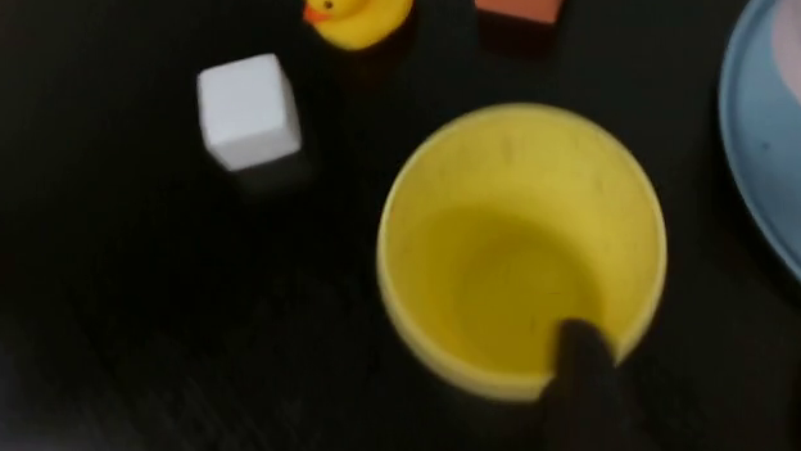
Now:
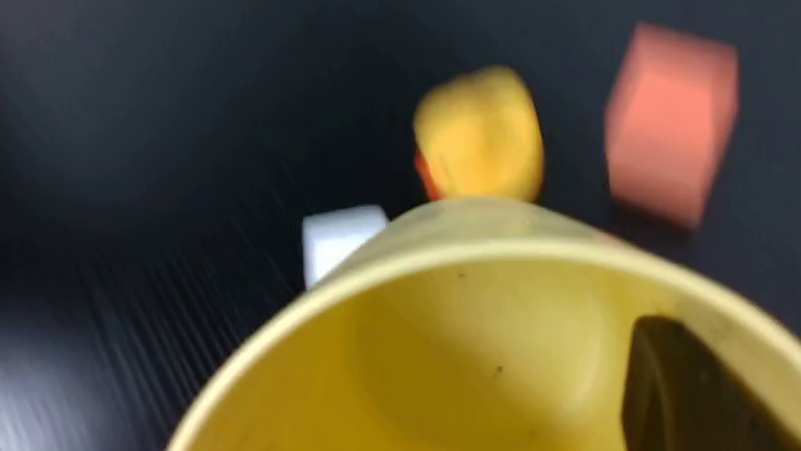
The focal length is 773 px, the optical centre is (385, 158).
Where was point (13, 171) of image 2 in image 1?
out of view
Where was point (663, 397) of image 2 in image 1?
on the gripper
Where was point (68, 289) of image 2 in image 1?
out of view
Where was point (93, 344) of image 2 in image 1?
out of view
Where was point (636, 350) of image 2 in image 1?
on the gripper
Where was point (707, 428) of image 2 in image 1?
on the gripper
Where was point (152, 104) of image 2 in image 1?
out of view
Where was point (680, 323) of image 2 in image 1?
on the gripper
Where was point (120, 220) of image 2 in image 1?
out of view
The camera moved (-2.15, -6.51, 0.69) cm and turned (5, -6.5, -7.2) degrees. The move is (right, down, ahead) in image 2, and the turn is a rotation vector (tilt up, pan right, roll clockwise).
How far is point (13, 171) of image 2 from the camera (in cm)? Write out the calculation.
In image 1: out of view, so can't triangulate
Depth by eye ≈ 41.1 cm
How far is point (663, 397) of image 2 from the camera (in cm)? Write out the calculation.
In image 1: it moves with the camera, so can't triangulate
Depth by eye ≈ 9.3 cm
